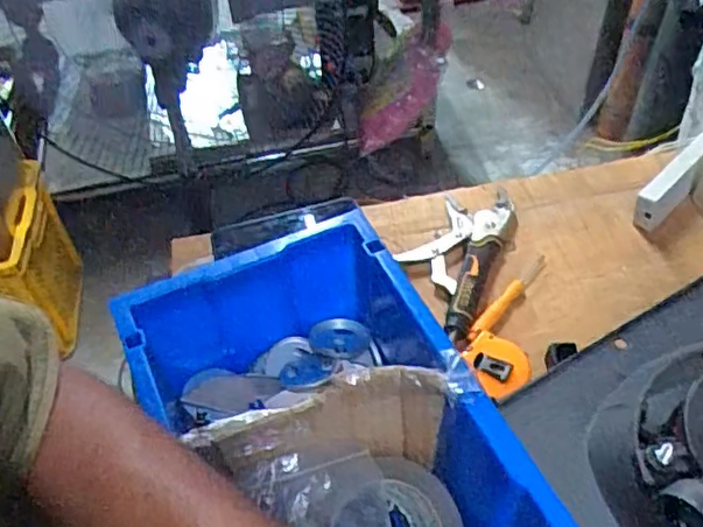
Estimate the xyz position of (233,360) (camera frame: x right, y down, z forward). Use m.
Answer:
(-0.100, 0.083, 0.583)

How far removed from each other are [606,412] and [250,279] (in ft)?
0.948

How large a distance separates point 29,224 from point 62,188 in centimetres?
18.8

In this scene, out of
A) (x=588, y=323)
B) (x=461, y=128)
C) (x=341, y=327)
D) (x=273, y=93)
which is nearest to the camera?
(x=341, y=327)

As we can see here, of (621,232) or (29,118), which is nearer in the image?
(621,232)

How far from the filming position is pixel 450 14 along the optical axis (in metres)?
2.205

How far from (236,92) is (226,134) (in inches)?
4.86

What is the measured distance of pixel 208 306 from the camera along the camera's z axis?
535 millimetres

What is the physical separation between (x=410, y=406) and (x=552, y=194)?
41.5cm

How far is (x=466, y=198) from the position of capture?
80.4 cm

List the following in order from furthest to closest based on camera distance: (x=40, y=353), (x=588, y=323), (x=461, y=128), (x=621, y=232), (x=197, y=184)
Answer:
(x=461, y=128) > (x=197, y=184) > (x=621, y=232) > (x=588, y=323) > (x=40, y=353)

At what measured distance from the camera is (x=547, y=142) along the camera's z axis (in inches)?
78.92

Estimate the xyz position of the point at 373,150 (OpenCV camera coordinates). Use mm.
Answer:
(61, -308, 1879)

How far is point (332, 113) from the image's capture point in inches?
76.62

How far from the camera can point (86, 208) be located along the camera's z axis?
1719 mm

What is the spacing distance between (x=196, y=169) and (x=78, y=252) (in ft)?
1.317

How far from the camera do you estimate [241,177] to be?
172.8cm

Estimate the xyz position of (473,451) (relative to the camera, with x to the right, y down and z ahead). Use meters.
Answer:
(0.089, 0.136, 0.496)

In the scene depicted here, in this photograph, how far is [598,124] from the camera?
74.26 inches

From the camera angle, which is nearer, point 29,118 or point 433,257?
point 433,257

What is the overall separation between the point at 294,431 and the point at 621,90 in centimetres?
163.2

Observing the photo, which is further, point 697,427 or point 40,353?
point 697,427

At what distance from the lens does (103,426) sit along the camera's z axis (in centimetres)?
33.0
